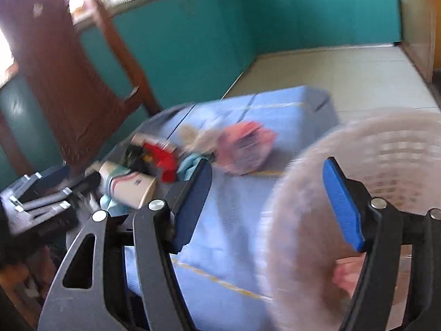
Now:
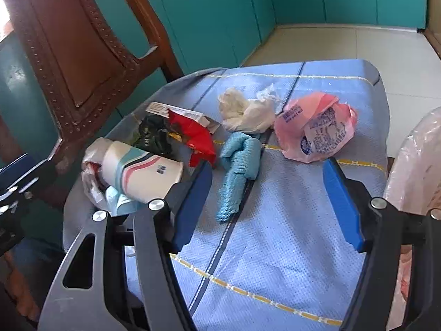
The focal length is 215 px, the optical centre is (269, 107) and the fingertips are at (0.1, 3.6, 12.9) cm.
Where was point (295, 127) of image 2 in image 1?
[228, 149]
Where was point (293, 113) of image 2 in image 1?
[226, 138]
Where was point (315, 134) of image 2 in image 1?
[242, 153]
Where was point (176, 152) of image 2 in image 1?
[151, 169]
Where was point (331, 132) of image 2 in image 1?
[254, 151]
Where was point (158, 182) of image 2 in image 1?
[135, 191]
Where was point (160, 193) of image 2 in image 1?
[136, 200]
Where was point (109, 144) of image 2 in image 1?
[102, 164]
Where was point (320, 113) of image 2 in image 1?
[242, 137]
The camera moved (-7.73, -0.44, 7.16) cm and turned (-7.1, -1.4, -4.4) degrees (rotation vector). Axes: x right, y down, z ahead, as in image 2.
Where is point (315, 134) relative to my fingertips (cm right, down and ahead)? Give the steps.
Match in image 1: (242, 153)
Lens distortion: small
Corrected for the turn = (242, 153) rotated by (7.1, 1.4, 4.4) degrees = (245, 124)
Shift in x = 245 - 315 = -70 px
Pixels from centre = 245 - 269 = -24 px
Depth = (focal length * move right - pixels from centre * move ahead) / shift = (215 * (-7.73) - (-24) * 7.16) / (-70) = (-1661.95 - (-171.84)) / (-70) = -1490.11 / (-70) = 21.3 cm
Right of the camera: about 4.7 cm
Down from the camera: about 2.8 cm
From the fingertips = (right, down, depth) - fingertips = (4.7, 2.8, 21.3) - (0.1, 3.6, 12.9) = (4.6, -0.8, 8.4) cm
Between the fingers? no
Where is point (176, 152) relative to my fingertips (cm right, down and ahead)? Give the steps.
Match in image 1: (151, 169)
Lens distortion: too large to triangulate
Estimated depth: about 27.5 cm
Right of the camera: about -12.9 cm
Down from the camera: about 6.2 cm
From the fingertips = (right, down, depth) - fingertips = (-12.9, 6.2, 27.5) - (0.1, 3.6, 12.9) = (-13.0, 2.6, 14.6) cm
Between the fingers? no
